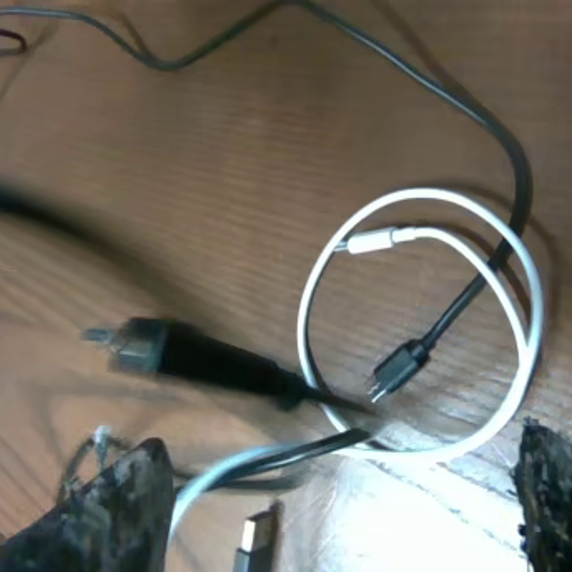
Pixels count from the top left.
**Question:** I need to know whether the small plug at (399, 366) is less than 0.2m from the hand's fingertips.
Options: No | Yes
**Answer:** Yes

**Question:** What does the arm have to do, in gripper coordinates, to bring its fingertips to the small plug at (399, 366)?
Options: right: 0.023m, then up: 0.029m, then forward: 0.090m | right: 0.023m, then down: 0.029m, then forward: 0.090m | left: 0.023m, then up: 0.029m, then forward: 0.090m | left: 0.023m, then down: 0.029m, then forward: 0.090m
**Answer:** right: 0.023m, then down: 0.029m, then forward: 0.090m

